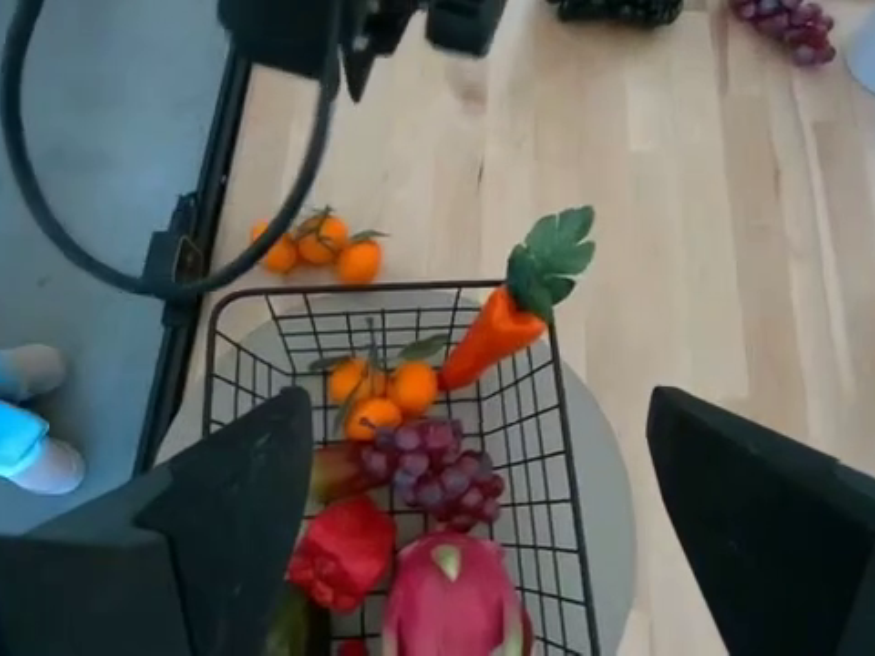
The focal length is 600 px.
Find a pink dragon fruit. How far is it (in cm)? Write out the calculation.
Position in the image: (456, 616)
Edges: (391, 594), (516, 594)
Apparent size = 516 - 391 = 125 px
True size ≈ 7.8 cm
Depth = focal length * true size / apparent size = 600 * 7.8 / 125 = 37.4 cm
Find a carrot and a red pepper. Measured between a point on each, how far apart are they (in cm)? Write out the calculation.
Carrot: pixel (553, 254), depth ≈ 35.5 cm
Red pepper: pixel (338, 563), depth ≈ 37.8 cm
Offset across the image ≈ 23.5 cm
Depth offset = 37.8 - 35.5 = 2.3 cm
Straight-line distance = sqrt(offset across the image^2 + depth offset^2) = sqrt(23.5^2 + 2.3^2) = 23.6 cm
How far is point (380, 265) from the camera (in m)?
0.53
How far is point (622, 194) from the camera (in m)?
0.56
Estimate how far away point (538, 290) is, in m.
0.35
